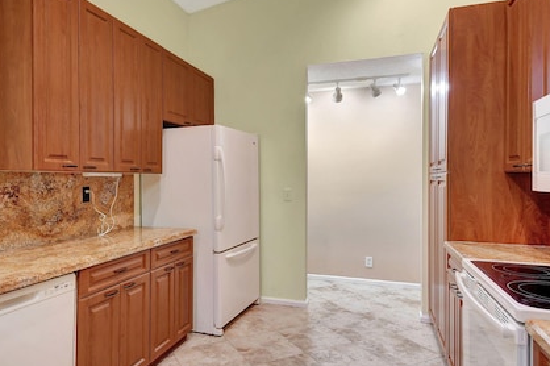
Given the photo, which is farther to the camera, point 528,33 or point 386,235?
point 386,235

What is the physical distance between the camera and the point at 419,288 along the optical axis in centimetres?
445

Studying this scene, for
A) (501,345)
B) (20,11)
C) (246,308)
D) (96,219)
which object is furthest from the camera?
(246,308)

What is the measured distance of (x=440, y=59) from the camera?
2813 millimetres

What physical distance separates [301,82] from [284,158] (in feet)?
2.68

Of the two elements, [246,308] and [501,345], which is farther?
[246,308]

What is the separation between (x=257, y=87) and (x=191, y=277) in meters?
2.09

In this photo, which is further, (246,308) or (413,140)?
(413,140)

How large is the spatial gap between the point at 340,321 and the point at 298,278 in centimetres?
58

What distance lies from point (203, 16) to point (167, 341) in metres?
3.37

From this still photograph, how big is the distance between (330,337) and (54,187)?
8.21 feet

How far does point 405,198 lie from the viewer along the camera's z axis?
4.58 meters

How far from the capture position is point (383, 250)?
4.66 m

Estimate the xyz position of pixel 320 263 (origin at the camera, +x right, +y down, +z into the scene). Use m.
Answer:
(0.59, 1.10, 4.93)

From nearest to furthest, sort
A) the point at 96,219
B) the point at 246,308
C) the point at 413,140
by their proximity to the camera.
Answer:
the point at 96,219 < the point at 246,308 < the point at 413,140

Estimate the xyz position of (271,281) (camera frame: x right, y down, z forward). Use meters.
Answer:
(-0.06, 1.05, 3.85)

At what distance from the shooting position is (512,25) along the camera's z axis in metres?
2.36

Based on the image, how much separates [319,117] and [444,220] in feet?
8.54

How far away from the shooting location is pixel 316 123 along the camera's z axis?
192 inches

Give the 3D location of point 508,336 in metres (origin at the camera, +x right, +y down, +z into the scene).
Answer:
(0.77, 0.51, 1.27)

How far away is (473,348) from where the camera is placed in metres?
1.69

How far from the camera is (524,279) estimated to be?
1.61 m

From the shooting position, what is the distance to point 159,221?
313cm
